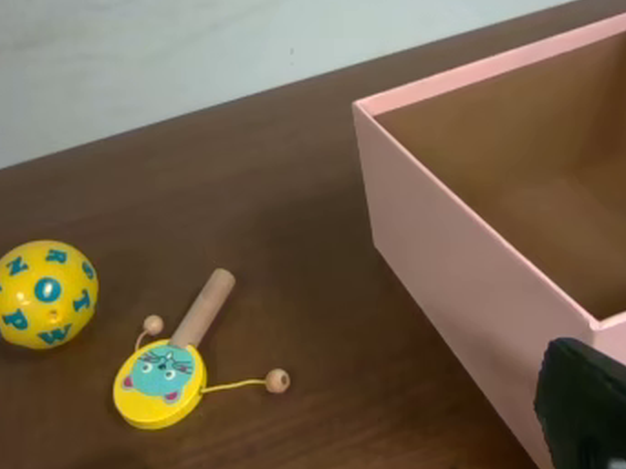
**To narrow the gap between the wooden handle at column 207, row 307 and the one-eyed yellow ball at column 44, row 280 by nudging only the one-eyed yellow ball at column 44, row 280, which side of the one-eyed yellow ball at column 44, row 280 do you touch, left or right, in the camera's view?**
left

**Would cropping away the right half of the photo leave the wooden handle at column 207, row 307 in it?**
yes

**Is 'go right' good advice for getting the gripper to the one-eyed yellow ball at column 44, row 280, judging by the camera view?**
no

